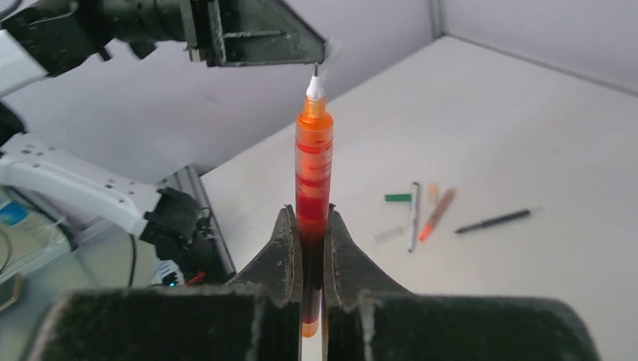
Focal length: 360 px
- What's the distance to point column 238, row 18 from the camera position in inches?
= 10.8
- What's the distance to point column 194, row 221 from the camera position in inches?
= 21.6
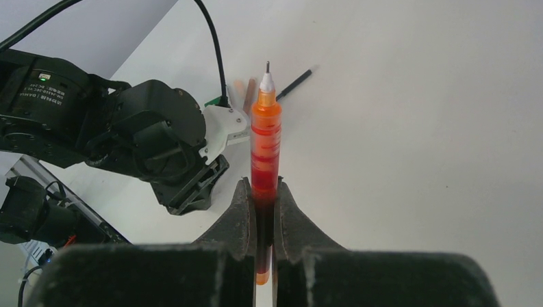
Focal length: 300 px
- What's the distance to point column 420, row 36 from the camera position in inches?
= 19.0
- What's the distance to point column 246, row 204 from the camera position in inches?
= 4.2
